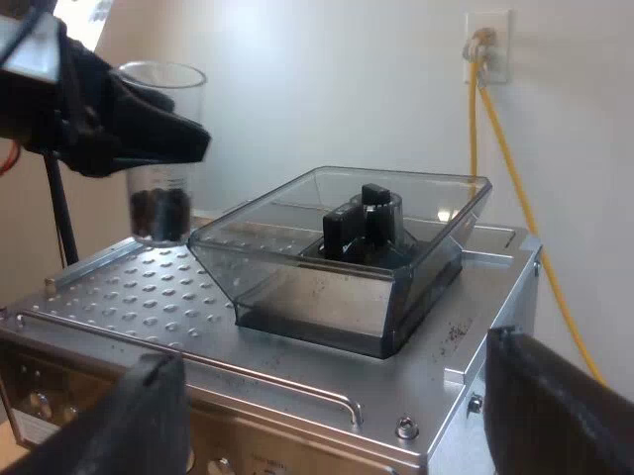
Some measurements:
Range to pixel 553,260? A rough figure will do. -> 1103 millimeters
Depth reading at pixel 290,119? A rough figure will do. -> 1265 millimeters
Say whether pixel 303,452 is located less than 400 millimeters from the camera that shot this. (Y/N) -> Y
